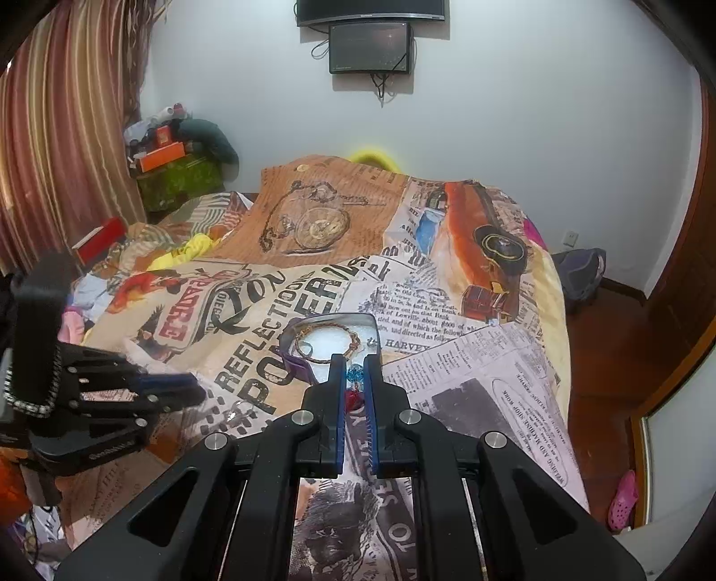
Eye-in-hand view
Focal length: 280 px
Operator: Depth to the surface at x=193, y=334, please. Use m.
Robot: roughly 0.32 m
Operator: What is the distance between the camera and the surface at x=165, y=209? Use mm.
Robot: roughly 1370 mm
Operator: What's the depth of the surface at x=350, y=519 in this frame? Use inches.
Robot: roughly 6 in
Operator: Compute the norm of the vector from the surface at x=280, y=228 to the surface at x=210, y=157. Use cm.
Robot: roughly 129 cm
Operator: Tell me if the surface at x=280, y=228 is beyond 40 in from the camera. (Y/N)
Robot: N
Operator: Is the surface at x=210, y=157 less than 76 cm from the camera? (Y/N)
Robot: N
